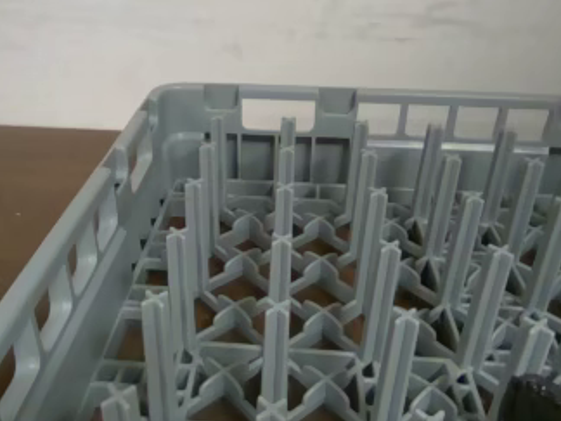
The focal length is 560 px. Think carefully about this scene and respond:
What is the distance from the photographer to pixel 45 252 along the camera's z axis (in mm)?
256

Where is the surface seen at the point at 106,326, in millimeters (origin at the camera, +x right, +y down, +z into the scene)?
(-100, 66, 317)

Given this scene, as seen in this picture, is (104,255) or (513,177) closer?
(104,255)

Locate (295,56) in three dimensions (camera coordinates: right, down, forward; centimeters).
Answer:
(1.4, -16.2, 59.1)

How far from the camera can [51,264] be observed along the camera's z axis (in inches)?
9.89

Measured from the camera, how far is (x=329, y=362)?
1.074 feet

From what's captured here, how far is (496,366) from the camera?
1.064 ft

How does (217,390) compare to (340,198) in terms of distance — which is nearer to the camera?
(217,390)

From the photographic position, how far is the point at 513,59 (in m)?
0.591

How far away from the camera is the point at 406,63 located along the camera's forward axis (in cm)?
59.4

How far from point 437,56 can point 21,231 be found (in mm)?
437

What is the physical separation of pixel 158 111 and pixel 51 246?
19.9 centimetres

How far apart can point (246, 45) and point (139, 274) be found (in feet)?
1.006

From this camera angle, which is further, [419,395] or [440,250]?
[440,250]

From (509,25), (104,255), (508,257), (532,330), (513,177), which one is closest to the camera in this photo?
(532,330)

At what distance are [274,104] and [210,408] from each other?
0.276 metres

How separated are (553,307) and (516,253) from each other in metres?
0.045

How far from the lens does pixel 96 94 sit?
612 millimetres

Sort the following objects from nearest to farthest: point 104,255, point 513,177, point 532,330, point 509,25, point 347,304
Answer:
point 532,330 < point 104,255 < point 347,304 < point 513,177 < point 509,25

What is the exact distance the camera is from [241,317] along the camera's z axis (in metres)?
0.343

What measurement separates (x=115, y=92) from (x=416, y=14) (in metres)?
0.329

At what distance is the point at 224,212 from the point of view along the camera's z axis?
0.443 metres

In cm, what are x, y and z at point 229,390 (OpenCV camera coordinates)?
(-2.7, 9.5, 29.7)
